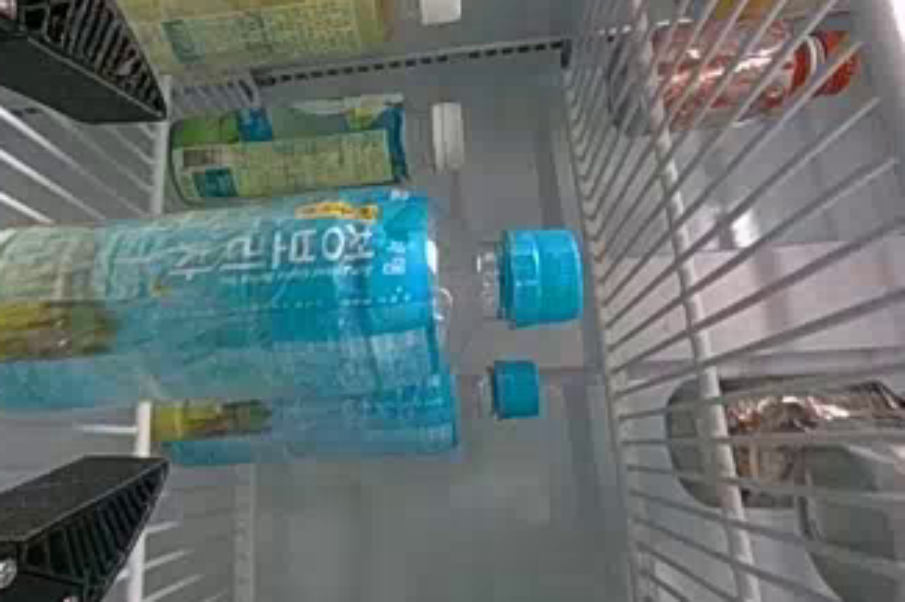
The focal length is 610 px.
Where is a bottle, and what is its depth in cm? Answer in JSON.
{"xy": [301, 295], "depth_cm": 17.5}
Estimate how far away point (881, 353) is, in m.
0.45
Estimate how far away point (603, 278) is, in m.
0.45
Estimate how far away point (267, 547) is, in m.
0.47
